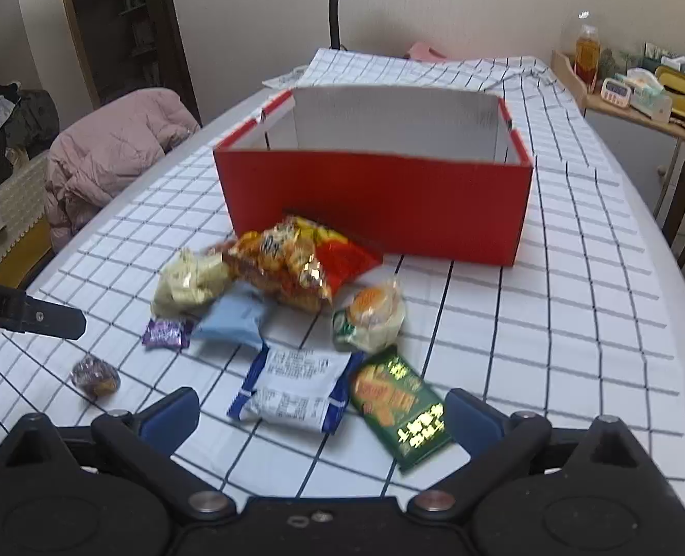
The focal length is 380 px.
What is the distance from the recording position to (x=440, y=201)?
1.009ft

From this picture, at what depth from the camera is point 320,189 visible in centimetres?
33.0

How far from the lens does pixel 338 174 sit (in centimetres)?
31.4

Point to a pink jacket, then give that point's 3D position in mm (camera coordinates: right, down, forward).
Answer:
(120, 146), at (-651, -401, 958)

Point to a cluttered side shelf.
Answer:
(650, 89)

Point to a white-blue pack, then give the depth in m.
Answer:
[294,389], 0.242 m

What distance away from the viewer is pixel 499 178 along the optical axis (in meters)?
0.277

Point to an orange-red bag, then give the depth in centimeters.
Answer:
(294,259), 27.9 centimeters

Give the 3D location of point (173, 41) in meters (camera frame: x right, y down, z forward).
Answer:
(-1.211, -1.777, 2.246)

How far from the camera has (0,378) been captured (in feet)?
0.899

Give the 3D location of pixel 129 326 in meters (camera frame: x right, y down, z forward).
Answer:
(-0.201, 0.043, 0.321)

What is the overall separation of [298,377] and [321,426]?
42 mm

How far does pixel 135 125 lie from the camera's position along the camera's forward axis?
1017mm

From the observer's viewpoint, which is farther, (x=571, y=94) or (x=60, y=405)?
(x=571, y=94)

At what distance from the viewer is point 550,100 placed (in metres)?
0.720

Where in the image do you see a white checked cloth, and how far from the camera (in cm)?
[562,322], 28.8 cm

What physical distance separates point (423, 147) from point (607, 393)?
1.240 ft

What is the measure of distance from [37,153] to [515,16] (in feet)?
7.253

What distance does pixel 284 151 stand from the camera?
1.016ft

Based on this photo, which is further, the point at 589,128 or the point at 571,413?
the point at 589,128

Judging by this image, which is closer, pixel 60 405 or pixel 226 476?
pixel 226 476

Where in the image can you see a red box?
(375,204)

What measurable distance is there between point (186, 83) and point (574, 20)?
8.550ft
